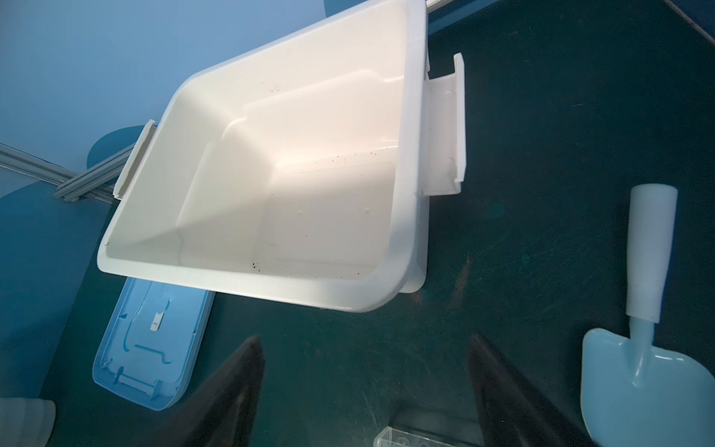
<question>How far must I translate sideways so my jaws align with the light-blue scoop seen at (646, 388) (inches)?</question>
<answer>right 8.4 in</answer>
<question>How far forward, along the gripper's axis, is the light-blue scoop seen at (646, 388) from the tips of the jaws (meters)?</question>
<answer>0.044 m</answer>
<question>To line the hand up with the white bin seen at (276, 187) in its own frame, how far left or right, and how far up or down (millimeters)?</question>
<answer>left 137 mm and down 79 mm</answer>
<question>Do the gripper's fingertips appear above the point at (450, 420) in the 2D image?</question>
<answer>yes</answer>
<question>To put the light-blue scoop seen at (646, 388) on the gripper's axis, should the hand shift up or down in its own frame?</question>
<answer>down</answer>
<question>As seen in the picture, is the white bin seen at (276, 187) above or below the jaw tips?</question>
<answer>above</answer>
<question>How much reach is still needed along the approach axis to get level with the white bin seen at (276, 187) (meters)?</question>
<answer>0.333 m</answer>
